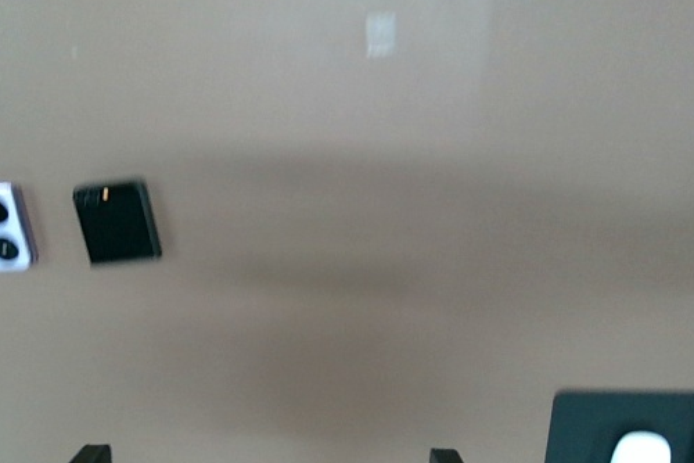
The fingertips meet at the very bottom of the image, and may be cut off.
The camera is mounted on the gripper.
> The small square black phone — left of the gripper or not? (Y/N)
Y
> up or down in the cam view to aim at the small square black phone
Use a full sentence.
In the wrist camera image, pointing straight at the small square black phone requires the gripper to move up.
> How much reach is still needed along the approach axis to get level with the small square black phone? Use a full sentence.
The approach depth from the fingertips to the small square black phone is about 37cm.
